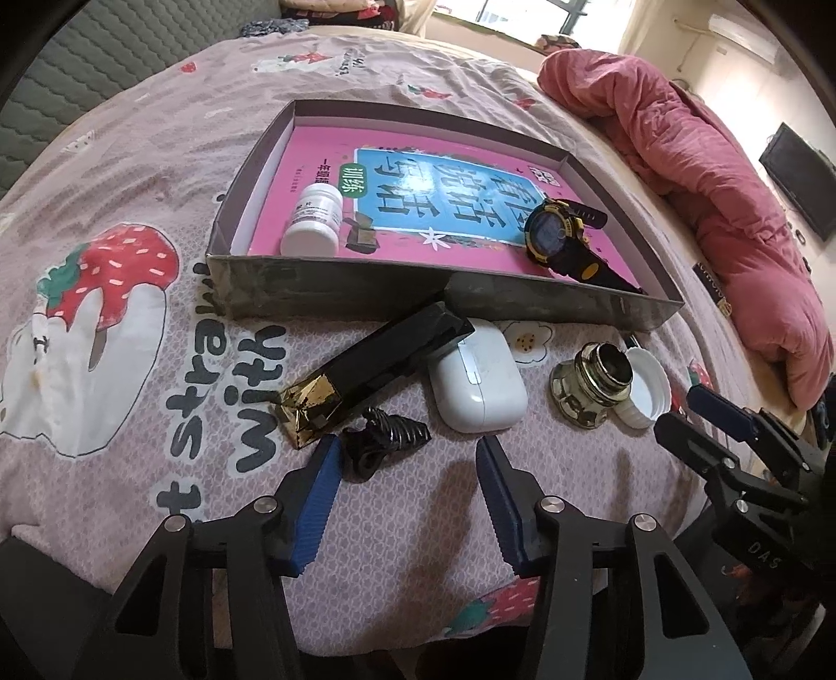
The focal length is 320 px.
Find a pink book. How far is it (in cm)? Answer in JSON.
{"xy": [418, 209], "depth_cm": 19.4}
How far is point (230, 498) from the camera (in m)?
0.099
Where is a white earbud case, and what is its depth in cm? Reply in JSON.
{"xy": [478, 386], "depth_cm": 13.4}
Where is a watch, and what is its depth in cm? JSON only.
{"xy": [561, 235], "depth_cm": 16.6}
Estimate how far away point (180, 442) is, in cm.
10.0
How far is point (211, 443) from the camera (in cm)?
10.5
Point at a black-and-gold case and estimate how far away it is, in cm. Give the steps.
Pixel: (366, 366)
Edges: (282, 425), (456, 312)
Apparent span = √((456 − 282)² + (425 − 312)²) = 207 px
Physical span ≈ 8.2 cm
Depth = focal length × physical span / apparent span = 320 × 8.2 / 207 = 12.7 cm
